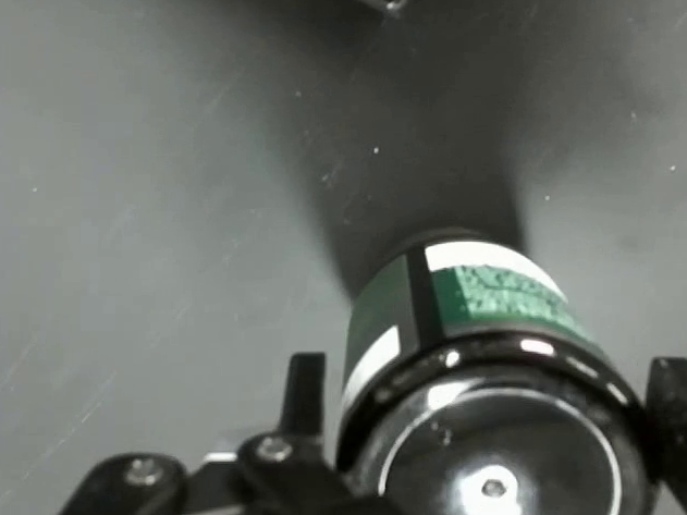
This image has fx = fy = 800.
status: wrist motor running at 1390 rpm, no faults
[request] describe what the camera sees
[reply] A dark, shiny round container with a green and white label sits between black gripper fingers over a scuffed grey surface.
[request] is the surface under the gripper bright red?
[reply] No, it's grey.
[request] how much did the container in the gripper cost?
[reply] Can't tell the price from a photo.
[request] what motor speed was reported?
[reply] The wrist motor was reported at 1390 rpm.
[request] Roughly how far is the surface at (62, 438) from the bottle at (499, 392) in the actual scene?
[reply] 19.9 centimeters
